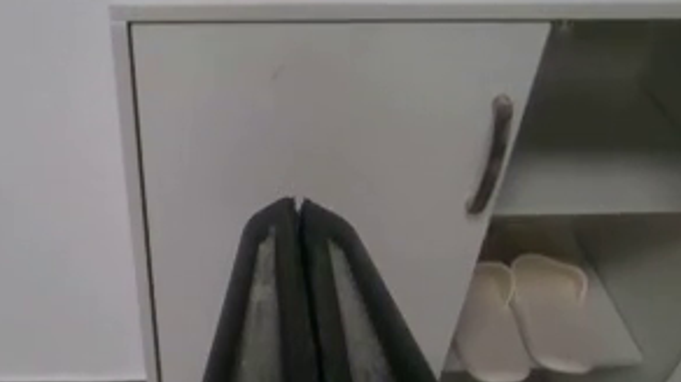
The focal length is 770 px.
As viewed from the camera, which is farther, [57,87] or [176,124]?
[57,87]

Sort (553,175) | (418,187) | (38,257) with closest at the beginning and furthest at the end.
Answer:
(418,187), (553,175), (38,257)

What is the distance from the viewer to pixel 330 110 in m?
0.435

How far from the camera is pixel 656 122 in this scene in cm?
71.6

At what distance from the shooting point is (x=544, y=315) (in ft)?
2.497

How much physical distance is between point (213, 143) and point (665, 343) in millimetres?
477

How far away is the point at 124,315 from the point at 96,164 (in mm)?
219

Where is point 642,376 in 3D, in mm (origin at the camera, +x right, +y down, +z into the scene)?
(276, 173, 738)

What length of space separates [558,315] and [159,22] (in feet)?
1.728

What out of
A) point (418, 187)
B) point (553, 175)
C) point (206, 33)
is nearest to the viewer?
point (206, 33)

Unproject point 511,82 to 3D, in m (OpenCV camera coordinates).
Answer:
(0.092, -0.059, 0.447)

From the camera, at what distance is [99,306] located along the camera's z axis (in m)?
0.852

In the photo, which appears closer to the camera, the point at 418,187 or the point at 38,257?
the point at 418,187

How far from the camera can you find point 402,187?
18.90 inches

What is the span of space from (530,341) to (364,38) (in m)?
0.423

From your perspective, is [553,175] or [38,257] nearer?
[553,175]

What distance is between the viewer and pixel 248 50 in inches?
15.85

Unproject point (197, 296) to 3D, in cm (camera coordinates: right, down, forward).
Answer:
(-9.8, 7.1, 50.3)

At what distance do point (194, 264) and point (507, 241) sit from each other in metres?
0.442

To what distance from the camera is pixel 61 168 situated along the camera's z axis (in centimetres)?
72.9

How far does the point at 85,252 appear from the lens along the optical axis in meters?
0.799

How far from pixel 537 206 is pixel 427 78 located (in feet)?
0.665

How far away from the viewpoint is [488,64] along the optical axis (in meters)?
0.436
